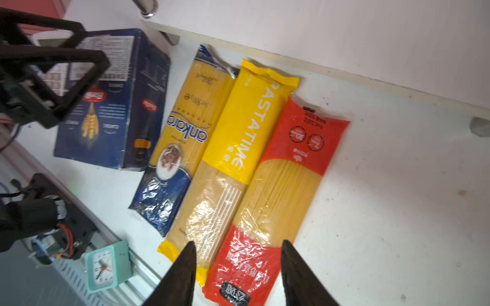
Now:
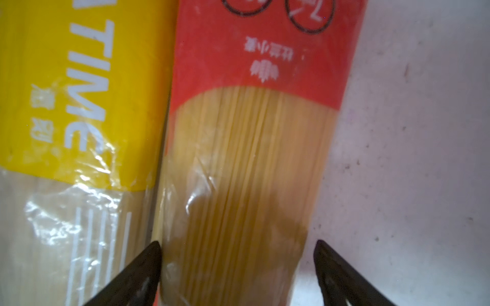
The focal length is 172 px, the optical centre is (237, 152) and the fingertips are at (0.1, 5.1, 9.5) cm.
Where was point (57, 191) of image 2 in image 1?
[223, 176]
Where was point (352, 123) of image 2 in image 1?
[332, 182]
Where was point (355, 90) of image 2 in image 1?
[334, 170]
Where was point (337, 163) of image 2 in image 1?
[323, 196]
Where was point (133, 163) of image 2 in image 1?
[248, 174]
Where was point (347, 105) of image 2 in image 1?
[330, 175]
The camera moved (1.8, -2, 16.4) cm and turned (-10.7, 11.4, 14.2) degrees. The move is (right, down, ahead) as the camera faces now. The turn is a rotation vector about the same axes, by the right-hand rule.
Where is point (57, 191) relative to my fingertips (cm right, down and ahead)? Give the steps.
Same point in image 1: (223, 176)
Lens distortion: small
With the camera's turn undone = (223, 176) rotated by (10.7, -11.4, -14.2) degrees = (191, 151)
Parallax in x = 191 − 57 = 134 px
Pixels from centre = 191 − 237 = -46 px
Depth = (focal length × move right − pixels from centre × move ahead) ÷ parallax = (172 × 1.8 − (-46) × 16.4) ÷ 134 = (309.6 − (-754.4)) ÷ 134 = 1064 ÷ 134 = 7.9 cm
Right of the camera = (x − centre x) × depth ÷ focal length = (57 − 237) × 7.9 ÷ 172 = -8.3 cm
Down from the camera = (y − centre y) × depth ÷ focal length = (191 − 152) × 7.9 ÷ 172 = 1.8 cm
Offset = (right, down, depth) − fingertips = (-8.3, 1.8, 7.9) − (0.1, 5.1, 9.5) = (-8.4, -3.3, -1.6) cm
Between the fingers? no
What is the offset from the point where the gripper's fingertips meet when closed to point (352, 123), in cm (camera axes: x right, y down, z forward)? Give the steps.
Same point in image 1: (332, 182)
Lens distortion: small
With the camera's turn undone = (332, 182) rotated by (10.7, -11.4, -14.2) degrees = (291, 131)
Parallax in x = 291 − 352 = -61 px
Pixels from centre = 291 − 237 = 54 px
Depth = (focal length × move right − pixels from centre × move ahead) ÷ parallax = (172 × 1.8 − 54 × 16.4) ÷ (-61) = (309.6 − 885.6) ÷ (-61) = -576 ÷ (-61) = 9.4 cm
Right of the camera = (x − centre x) × depth ÷ focal length = (352 − 237) × 9.4 ÷ 172 = 6.3 cm
Down from the camera = (y − centre y) × depth ÷ focal length = (123 − 152) × 9.4 ÷ 172 = -1.6 cm
Offset = (right, down, depth) − fingertips = (6.3, -1.6, 9.4) − (0.1, 5.1, 9.5) = (6.2, -6.7, -0.1) cm
Between the fingers? no
